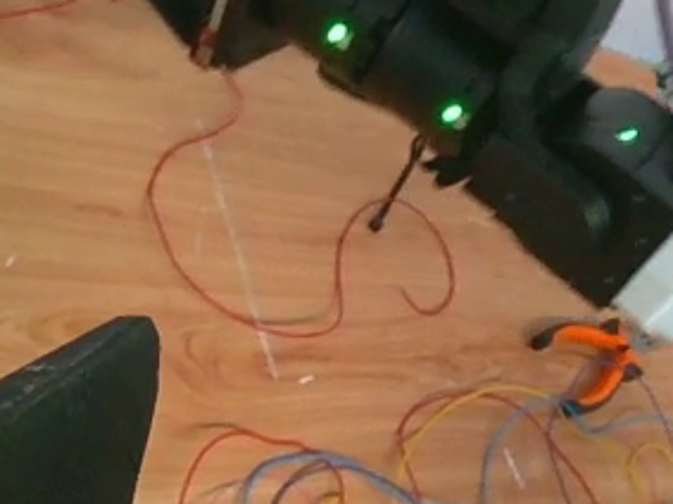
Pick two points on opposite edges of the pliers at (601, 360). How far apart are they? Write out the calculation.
Real size ~ 5.4 cm
Edge pixels: (581, 322), (617, 389)
Size in pixels = sqrt((617 - 581)**2 + (389 - 322)**2) = 76 px
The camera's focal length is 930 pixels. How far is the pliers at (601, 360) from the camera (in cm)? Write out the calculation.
Distance = focal length * real size / size in pixels = 930 * 5.4 / 76 = 66.1 cm
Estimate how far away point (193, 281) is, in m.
0.492
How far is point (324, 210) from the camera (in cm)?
57.8
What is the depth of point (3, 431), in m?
0.098
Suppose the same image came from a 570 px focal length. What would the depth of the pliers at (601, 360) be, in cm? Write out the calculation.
Distance = focal length * real size / size in pixels = 570 * 5.4 / 76 = 40.5 cm
